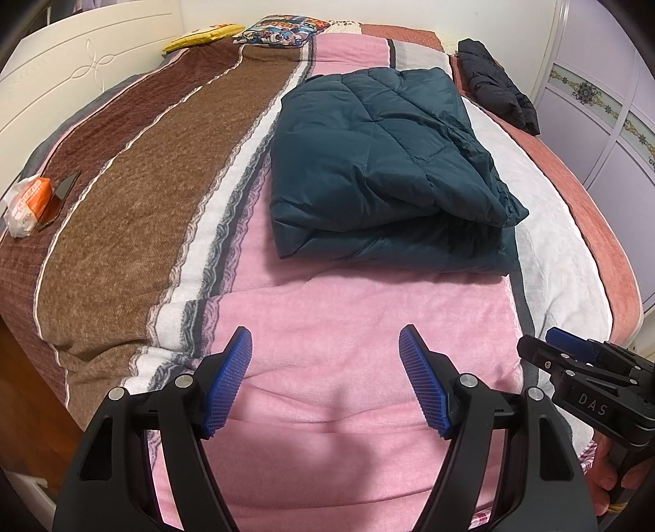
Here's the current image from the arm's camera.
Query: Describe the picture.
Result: A black gripper with blue pads points at a bed with pink, brown and white covers, with a folded dark teal padded item lying on top.
Query: depth check: the blanket at (328,319) vs the teal padded jacket at (381,164), which is farther
Result: the blanket
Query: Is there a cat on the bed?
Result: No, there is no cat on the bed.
Query: What's the depth of pixel (349,278) in this frame? No need to be exact.
Result: 25 cm
Query: Depth reading at the black garment at (498,86)? No need to be exact.
Result: 69 cm
Query: Does the camera see pixel (166,285) at a greater distance than pixel (475,206)? (yes/no)
Result: yes
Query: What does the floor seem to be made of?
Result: The floor looks like it is made of wood.
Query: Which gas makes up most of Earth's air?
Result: Nitrogen
